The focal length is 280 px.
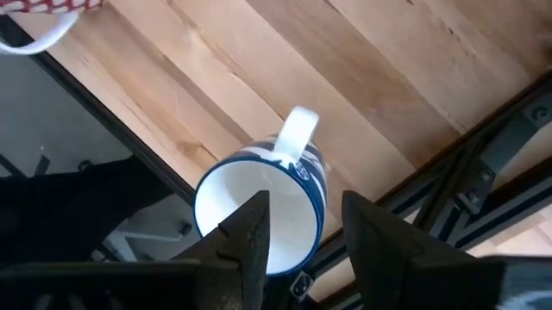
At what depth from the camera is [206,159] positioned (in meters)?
0.295

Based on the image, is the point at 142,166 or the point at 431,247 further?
the point at 142,166

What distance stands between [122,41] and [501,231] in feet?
1.261

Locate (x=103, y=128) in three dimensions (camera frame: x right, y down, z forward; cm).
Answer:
(-21.7, -3.4, 34.0)

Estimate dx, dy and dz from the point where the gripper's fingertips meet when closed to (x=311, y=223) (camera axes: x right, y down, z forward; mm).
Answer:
(8, 22, 59)

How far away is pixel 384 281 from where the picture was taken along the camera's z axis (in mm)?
72

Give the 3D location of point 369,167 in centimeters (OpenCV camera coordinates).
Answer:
(8.0, 1.0, 25.4)

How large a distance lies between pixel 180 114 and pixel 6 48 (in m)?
0.138

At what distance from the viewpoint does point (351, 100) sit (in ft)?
0.784

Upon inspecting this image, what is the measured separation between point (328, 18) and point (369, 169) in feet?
0.436

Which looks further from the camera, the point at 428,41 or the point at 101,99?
the point at 101,99

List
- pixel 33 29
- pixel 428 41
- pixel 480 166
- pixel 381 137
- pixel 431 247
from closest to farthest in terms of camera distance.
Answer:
pixel 431 247, pixel 480 166, pixel 428 41, pixel 381 137, pixel 33 29

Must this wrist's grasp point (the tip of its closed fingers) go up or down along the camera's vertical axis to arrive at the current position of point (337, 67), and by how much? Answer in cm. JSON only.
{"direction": "up", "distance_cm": 9.3}

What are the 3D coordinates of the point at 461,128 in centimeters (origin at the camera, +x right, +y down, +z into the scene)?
(14.6, -2.3, 22.4)

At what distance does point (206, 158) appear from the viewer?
29.4cm

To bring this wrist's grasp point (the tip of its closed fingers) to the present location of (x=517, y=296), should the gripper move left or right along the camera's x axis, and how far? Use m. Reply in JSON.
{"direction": "right", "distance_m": 0.021}

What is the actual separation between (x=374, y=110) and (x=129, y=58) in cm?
24.3

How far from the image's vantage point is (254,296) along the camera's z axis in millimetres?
75

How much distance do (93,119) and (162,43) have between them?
0.137 m

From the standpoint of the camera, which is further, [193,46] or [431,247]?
[193,46]

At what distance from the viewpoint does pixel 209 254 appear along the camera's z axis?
0.060 m

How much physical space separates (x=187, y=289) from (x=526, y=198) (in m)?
0.275

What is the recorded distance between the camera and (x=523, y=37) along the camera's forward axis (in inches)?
7.70

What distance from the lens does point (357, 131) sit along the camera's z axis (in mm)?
246

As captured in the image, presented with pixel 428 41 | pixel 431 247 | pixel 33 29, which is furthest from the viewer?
pixel 33 29

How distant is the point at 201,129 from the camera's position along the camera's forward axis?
0.935 ft

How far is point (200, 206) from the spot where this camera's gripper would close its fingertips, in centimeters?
9.9
